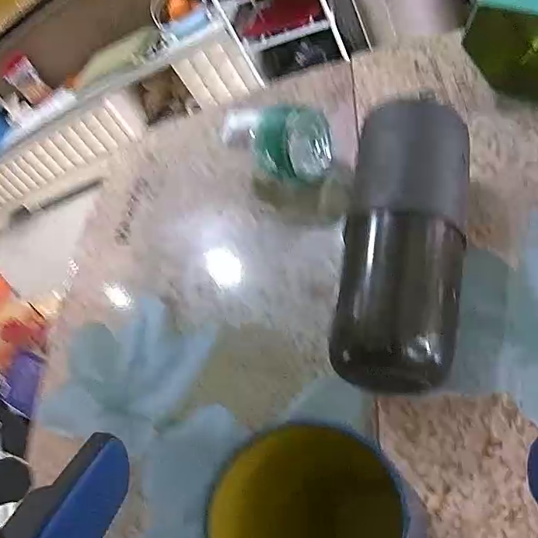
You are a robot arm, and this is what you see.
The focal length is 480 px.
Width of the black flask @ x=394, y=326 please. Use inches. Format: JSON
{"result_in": 2.7}
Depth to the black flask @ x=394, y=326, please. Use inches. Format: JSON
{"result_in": 9.2}
